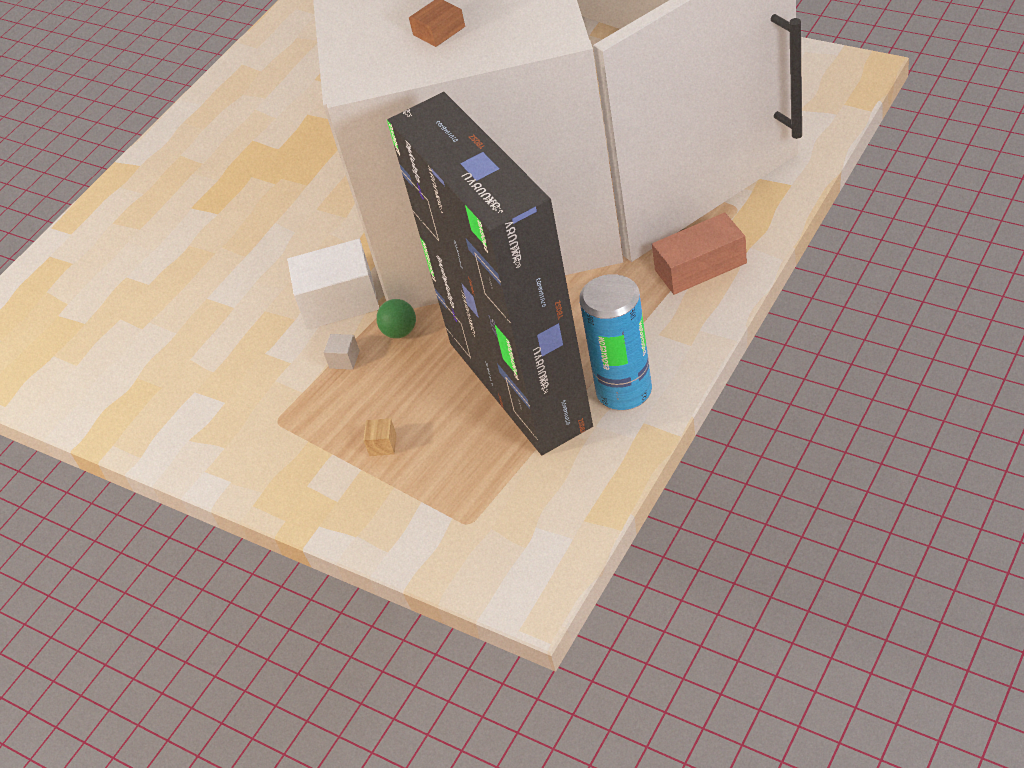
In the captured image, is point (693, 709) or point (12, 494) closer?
point (693, 709)

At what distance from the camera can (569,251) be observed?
4.793ft

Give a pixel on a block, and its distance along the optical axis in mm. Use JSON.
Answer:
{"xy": [437, 22], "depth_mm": 1313}

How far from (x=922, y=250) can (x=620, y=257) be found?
3.351 ft

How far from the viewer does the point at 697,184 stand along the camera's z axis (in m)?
1.47

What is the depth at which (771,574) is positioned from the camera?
6.510 feet

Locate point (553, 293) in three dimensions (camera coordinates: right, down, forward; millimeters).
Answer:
(34, -75, 1205)

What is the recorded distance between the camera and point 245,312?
152.4cm

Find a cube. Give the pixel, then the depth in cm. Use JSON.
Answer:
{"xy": [380, 437], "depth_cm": 134.9}

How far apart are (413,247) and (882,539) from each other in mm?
898

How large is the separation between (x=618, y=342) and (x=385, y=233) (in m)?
0.27

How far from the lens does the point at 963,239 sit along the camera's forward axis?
233.6cm

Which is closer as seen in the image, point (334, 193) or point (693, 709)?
point (334, 193)

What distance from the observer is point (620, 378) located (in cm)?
131.6

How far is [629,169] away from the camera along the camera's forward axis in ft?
4.57

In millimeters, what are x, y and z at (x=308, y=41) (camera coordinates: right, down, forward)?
(-257, -432, 1831)

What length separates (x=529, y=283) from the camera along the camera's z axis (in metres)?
1.18

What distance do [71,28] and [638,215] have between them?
2.13 metres
